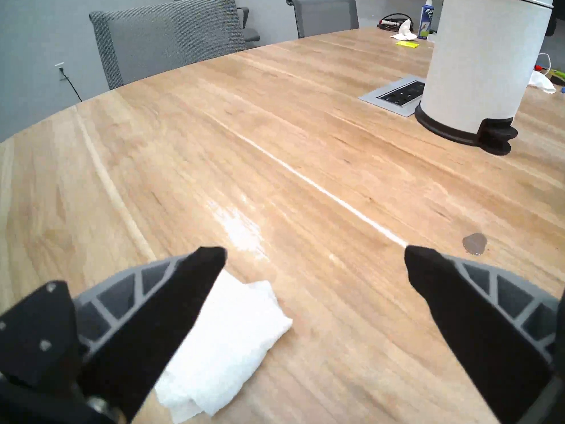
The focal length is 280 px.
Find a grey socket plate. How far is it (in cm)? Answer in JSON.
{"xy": [371, 97], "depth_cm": 58.9}
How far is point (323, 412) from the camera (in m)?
0.171
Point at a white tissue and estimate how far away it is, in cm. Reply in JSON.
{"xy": [241, 319], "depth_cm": 19.8}
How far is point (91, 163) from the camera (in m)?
0.381
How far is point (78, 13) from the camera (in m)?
1.574
